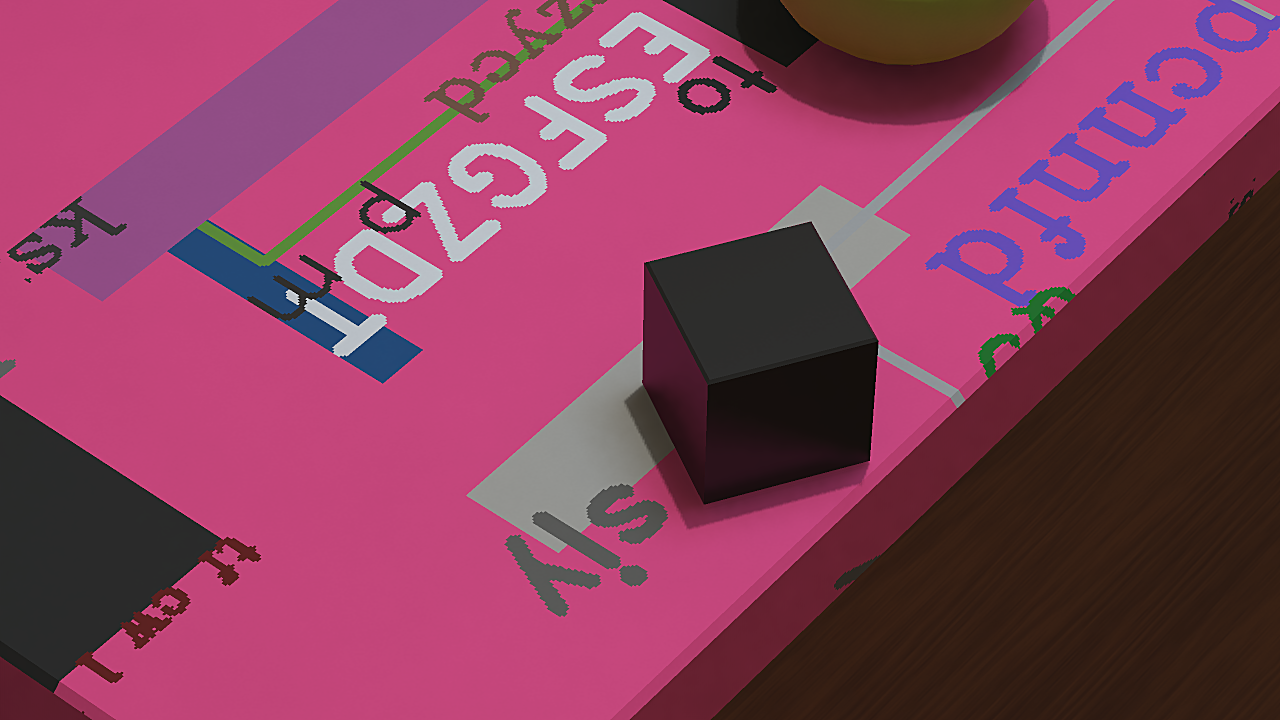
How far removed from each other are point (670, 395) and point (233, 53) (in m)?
0.160

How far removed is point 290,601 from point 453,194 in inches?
4.97

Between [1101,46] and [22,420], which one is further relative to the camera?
[1101,46]

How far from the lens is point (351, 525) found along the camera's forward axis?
894mm

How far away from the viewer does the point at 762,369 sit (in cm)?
87.5

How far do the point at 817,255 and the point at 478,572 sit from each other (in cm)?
9.8

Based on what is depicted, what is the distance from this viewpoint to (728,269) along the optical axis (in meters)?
0.895

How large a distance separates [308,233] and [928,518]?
803mm

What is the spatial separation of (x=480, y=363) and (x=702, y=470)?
0.209 ft

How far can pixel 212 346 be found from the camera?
3.053ft

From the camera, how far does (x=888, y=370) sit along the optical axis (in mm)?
928

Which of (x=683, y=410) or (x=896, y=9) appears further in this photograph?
(x=896, y=9)

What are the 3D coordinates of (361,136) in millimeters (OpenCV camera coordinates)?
(-64, -52, 978)

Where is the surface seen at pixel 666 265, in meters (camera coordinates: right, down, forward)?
(0.006, -0.020, 0.896)

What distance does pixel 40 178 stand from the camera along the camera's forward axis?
3.173 feet

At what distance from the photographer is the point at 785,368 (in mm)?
877

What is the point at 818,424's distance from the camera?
89.4 cm

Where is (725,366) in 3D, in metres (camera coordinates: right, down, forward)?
(0.018, 0.001, 0.875)

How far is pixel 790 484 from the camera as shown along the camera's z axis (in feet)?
2.966
